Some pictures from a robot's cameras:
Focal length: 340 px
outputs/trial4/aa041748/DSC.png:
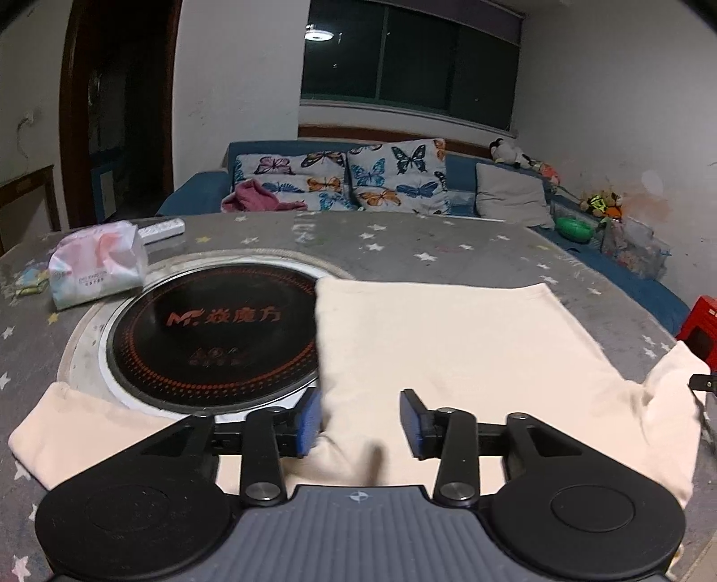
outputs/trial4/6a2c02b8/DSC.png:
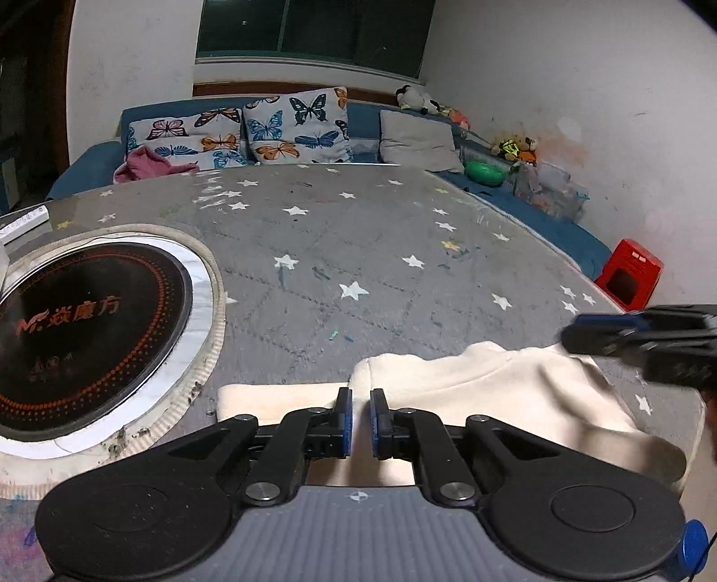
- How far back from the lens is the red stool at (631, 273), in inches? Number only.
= 50.1
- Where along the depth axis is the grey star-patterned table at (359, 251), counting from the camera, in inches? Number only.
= 12.8
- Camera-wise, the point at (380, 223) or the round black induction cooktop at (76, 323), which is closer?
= round black induction cooktop at (76, 323)
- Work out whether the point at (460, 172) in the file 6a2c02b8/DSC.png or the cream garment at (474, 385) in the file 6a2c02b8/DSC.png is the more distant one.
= point at (460, 172) in the file 6a2c02b8/DSC.png
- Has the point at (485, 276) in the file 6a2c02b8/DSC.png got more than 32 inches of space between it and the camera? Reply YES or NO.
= NO
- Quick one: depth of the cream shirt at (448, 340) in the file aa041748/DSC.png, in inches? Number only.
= 11.0
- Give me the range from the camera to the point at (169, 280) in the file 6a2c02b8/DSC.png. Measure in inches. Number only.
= 9.9
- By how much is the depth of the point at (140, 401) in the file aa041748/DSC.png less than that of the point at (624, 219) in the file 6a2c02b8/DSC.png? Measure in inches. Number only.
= 50.1
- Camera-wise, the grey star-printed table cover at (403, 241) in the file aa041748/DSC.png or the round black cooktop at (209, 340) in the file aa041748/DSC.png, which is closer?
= round black cooktop
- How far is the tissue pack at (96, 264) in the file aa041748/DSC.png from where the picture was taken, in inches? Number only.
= 10.6
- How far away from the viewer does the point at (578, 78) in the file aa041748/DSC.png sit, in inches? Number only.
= 66.7
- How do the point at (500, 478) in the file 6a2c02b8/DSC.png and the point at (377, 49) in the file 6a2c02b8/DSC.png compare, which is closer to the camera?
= point at (500, 478) in the file 6a2c02b8/DSC.png
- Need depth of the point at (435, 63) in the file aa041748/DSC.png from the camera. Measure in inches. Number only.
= 86.7
